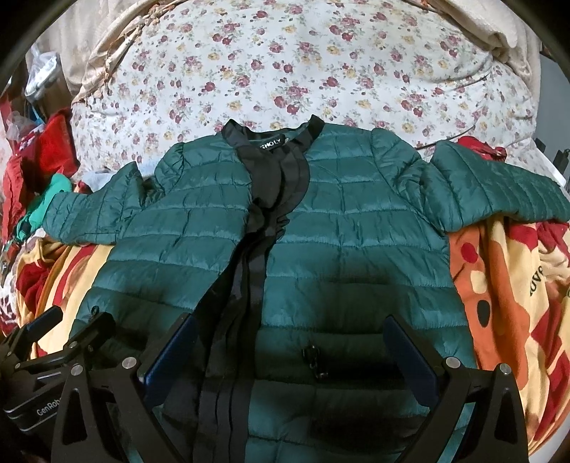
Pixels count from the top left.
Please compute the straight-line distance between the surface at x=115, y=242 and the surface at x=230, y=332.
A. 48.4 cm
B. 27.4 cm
B
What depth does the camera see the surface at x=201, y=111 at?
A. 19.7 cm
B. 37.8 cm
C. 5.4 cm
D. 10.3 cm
B
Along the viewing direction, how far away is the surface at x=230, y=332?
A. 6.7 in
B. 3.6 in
A
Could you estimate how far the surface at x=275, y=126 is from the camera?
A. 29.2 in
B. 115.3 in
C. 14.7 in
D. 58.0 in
C
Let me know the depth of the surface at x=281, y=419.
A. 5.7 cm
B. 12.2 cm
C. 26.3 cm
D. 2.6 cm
B
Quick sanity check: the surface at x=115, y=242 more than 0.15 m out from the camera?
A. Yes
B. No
A
